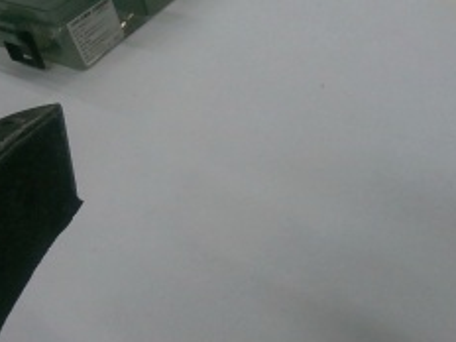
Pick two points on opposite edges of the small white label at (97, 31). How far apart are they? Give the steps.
Real span ≈ 2.7 cm
Opposite edges: (84, 11), (109, 48)
Span in pixels = sqrt((109 - 84)^2 + (48 - 11)^2) = 45 px
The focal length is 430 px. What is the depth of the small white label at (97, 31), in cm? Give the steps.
Distance = focal length * real span / span in pixels = 430 * 2.7 / 45 = 25.8 cm
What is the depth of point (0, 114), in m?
0.231
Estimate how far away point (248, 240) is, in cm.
15.3
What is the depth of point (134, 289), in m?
0.146
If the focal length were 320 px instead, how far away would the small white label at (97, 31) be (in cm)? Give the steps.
Distance = focal length * real span / span in pixels = 320 * 2.7 / 45 = 19.2 cm
